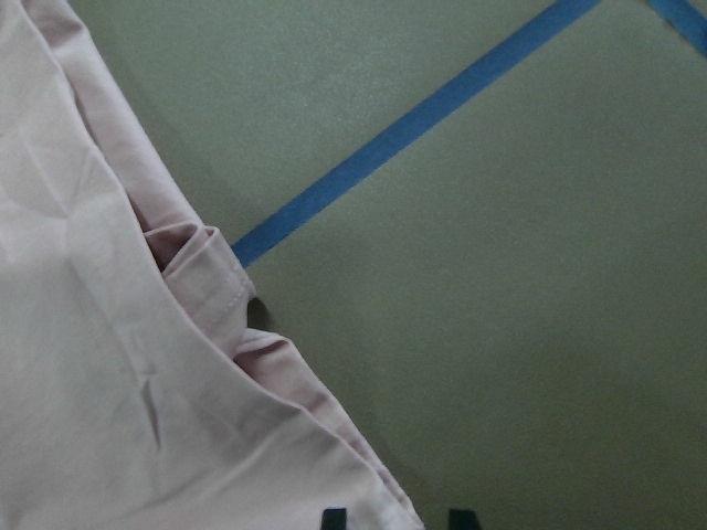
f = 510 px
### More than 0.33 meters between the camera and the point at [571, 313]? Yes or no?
No

